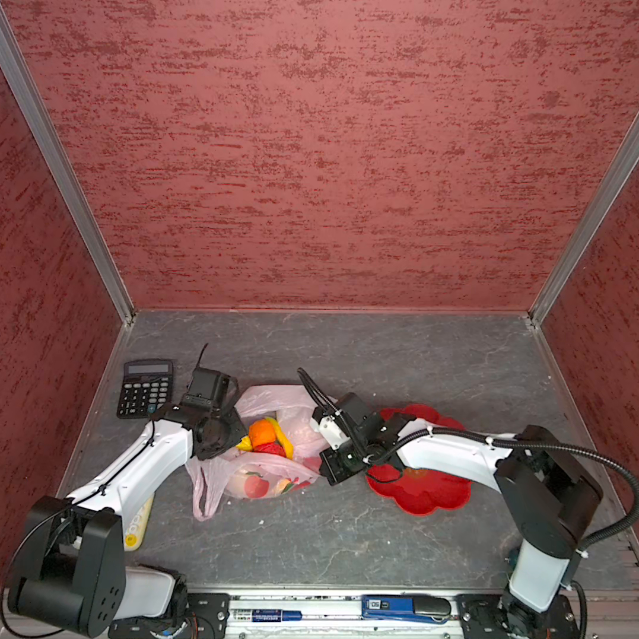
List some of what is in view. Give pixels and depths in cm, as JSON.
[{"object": "black calculator", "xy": [147, 387], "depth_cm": 104.2}]
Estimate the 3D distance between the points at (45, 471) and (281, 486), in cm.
50.2
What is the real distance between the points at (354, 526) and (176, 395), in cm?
52.6
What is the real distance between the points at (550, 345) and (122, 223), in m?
1.196
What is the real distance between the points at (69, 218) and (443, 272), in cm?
93.5
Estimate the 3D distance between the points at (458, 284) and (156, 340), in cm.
85.0
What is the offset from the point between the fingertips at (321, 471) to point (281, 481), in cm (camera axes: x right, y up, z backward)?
-8.3, -1.6, 1.8
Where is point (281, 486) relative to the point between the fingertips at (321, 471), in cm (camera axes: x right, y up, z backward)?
-8.3, -2.8, 1.2
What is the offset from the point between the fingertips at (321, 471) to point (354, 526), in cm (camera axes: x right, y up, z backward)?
6.5, -10.1, 3.6
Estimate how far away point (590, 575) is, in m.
0.812
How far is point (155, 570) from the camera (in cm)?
63.4
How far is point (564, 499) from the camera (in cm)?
49.3
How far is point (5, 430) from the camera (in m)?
0.782
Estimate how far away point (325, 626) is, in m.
0.749
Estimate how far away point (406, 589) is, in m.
0.794
